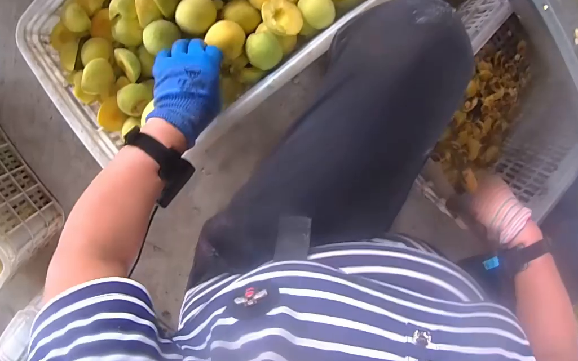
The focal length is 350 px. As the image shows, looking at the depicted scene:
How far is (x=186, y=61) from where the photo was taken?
1.302ft

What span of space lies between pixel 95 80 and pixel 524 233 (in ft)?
2.10

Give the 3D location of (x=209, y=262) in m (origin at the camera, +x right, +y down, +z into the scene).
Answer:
(-0.092, 0.098, 0.391)

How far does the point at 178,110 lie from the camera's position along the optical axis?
38.1 cm

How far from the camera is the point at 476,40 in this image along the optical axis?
42.7 centimetres

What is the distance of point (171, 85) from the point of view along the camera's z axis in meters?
0.39

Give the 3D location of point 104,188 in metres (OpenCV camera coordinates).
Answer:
(-0.171, 0.012, 0.292)

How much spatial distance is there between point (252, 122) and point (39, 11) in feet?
1.58

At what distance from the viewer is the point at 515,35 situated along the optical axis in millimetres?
708

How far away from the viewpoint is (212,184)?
0.77 m

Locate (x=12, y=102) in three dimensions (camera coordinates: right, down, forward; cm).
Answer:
(-70.0, -16.8, 65.6)

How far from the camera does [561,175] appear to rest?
1.701ft

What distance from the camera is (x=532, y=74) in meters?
0.73

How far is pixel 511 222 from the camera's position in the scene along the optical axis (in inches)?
15.25
